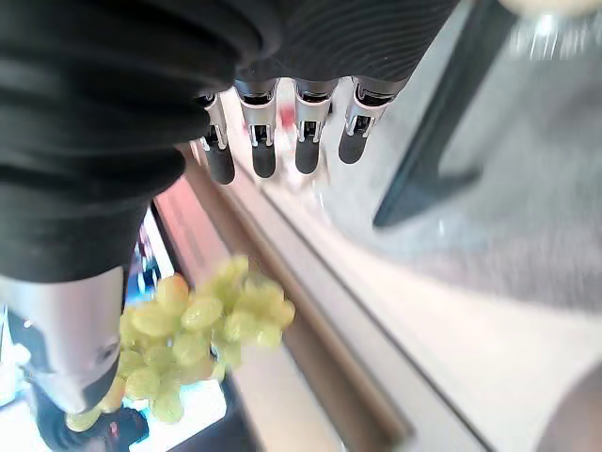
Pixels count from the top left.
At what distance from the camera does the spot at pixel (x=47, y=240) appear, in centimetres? The spot at pixel (x=47, y=240) appears at a camera distance of 4.7 cm.
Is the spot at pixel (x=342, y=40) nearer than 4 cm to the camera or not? Nope
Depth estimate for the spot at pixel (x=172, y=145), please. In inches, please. The z-distance from the camera to the spot at pixel (x=172, y=145) is 2.5 in.
